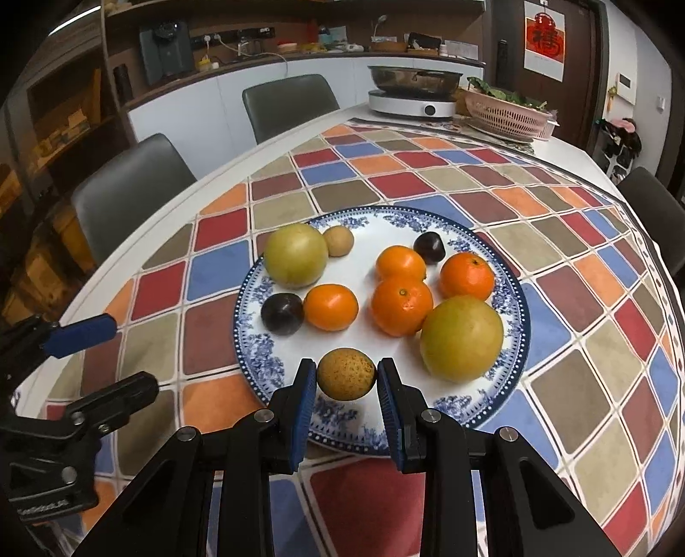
Q1. The big yellow-green fruit located at (461, 339): less than 70 mm from camera?
A1. nope

Q2. Compare the depth of the small speckled brown fruit located at (346, 374) and the blue-and-white plate located at (520, 309); which is closer to the camera?
A2. small speckled brown fruit

Q3. i need the depth for the point at (472, 274)
(in mm) A rough figure will do.
A3. 165

Q4. the point at (298, 411) vs the point at (201, 375), which is further away
A4. point at (201, 375)

Q5. How far away from the viewer does the point at (507, 259) sit? (in mm) A rough figure will do.
A5. 215

Q6. What's the distance from my viewpoint to the point at (318, 495)? (in mm) A rough figure will do.
A6. 114

